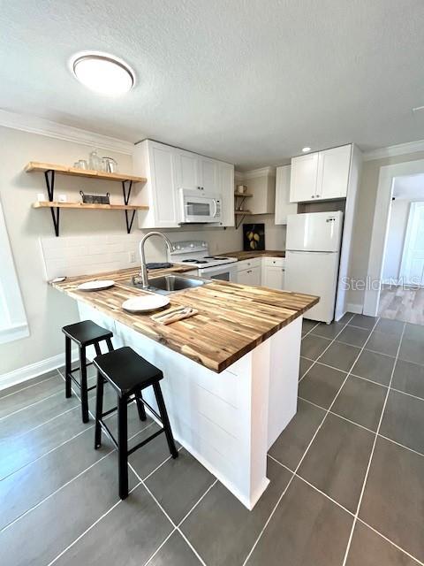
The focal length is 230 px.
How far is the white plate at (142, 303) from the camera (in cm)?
132.6
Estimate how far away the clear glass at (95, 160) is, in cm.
227.0
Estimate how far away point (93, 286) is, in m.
1.840
